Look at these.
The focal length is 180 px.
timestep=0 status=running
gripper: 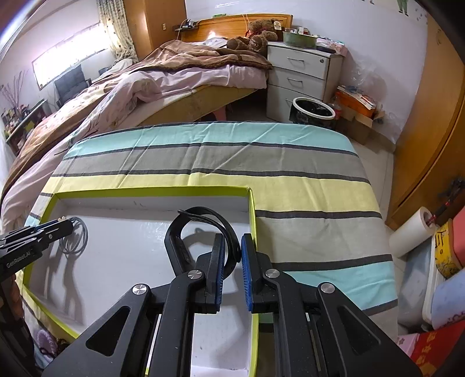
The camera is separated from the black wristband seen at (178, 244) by 13.4 centimeters.
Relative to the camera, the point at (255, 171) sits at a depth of 20.1 centimeters.
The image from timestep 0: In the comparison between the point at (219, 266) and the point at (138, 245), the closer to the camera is the point at (219, 266).
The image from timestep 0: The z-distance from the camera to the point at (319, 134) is 23.7 centimeters.
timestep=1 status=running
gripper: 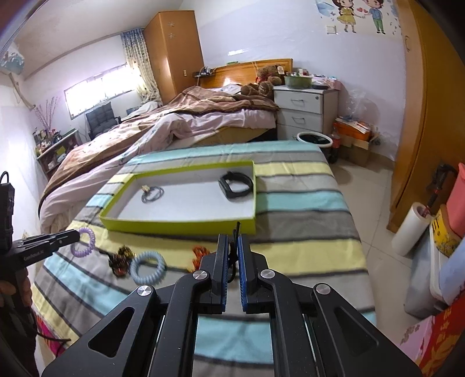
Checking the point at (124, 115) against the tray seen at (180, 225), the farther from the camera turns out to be the point at (124, 115).
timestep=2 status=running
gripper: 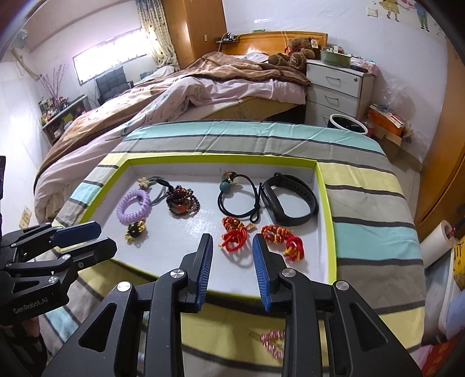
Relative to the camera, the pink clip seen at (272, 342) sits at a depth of 10.1 centimeters.
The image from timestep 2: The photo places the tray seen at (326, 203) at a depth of 15.2 centimeters.
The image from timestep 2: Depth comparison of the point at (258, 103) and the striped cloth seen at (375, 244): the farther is the point at (258, 103).
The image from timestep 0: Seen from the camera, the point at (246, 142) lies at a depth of 23.2 centimeters.
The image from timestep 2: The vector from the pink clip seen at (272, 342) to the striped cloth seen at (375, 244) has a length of 14.1 centimeters.
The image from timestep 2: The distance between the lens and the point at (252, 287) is 13.7 centimeters.
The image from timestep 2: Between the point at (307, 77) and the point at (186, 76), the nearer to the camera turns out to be the point at (186, 76).
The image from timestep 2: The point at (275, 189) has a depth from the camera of 20.9 centimeters.
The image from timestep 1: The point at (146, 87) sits 230.5 centimeters from the camera.
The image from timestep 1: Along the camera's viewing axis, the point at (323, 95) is 93.9 centimeters out.
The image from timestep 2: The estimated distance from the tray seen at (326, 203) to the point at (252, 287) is 10.1 centimeters.
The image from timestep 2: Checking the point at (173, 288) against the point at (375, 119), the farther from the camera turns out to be the point at (375, 119).
